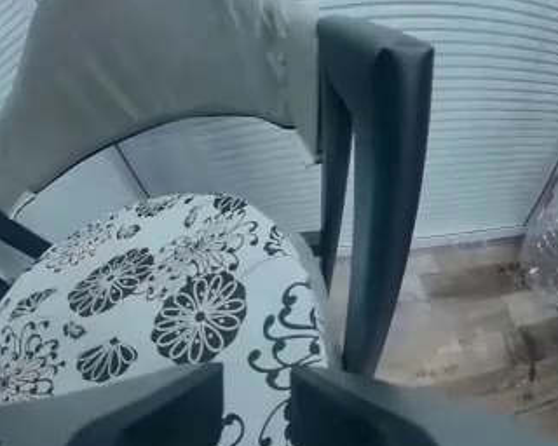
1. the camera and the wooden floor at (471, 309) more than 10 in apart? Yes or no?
yes
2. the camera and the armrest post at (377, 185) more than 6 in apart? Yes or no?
no
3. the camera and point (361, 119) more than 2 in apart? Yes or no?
yes
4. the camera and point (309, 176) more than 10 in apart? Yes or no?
yes
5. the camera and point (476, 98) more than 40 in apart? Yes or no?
no
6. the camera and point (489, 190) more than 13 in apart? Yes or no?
yes
